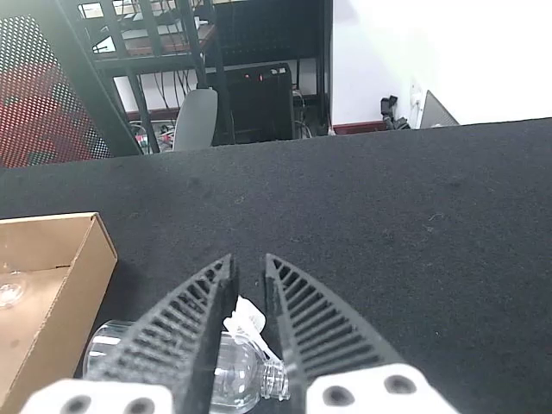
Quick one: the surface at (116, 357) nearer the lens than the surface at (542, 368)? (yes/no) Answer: yes
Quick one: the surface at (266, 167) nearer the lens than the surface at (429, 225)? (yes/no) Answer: no
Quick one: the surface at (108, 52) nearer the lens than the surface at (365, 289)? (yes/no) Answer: no
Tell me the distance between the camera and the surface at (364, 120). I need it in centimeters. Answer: 149.6
